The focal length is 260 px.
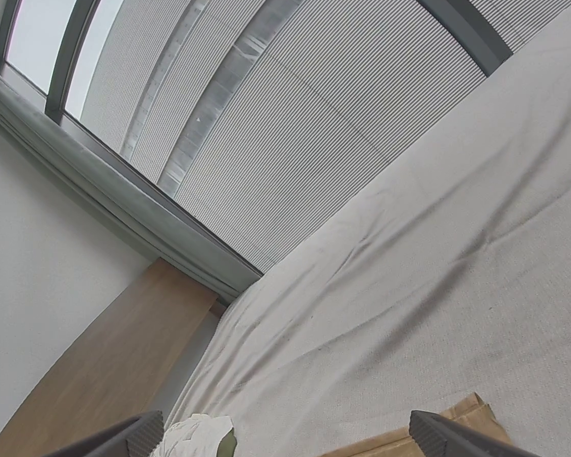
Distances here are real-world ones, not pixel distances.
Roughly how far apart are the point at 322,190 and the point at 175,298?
2.854 ft

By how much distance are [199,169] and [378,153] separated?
0.799 metres

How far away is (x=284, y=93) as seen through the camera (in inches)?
40.08

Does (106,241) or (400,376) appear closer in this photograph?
(400,376)

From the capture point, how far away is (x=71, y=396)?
65.7cm

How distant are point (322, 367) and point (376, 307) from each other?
0.384 ft

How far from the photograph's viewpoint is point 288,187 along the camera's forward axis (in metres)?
1.170

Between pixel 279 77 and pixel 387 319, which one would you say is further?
pixel 279 77

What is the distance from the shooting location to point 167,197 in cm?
133.8

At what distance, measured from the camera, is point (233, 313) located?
1136 mm

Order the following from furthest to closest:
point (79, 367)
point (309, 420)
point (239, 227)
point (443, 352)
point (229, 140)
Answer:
point (239, 227) → point (229, 140) → point (79, 367) → point (309, 420) → point (443, 352)

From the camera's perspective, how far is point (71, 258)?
1096 mm

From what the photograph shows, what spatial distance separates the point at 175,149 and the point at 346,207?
0.860 m

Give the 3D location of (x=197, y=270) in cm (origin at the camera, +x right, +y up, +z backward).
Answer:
(-45.5, -20.7, -131.0)

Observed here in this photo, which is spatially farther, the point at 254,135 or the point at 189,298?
the point at 189,298

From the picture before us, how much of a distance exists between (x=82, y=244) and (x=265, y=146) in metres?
1.057

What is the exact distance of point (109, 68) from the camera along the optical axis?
111.6cm

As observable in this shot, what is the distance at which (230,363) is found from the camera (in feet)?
2.226

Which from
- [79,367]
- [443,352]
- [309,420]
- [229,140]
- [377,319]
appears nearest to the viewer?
[443,352]

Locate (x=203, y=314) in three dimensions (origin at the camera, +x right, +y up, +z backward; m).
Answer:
(-0.422, -0.427, -1.260)

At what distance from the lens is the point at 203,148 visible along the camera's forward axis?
119.3 cm

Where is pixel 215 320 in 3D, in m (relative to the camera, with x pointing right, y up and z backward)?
(-0.390, -0.495, -1.358)

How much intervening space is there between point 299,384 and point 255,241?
995mm
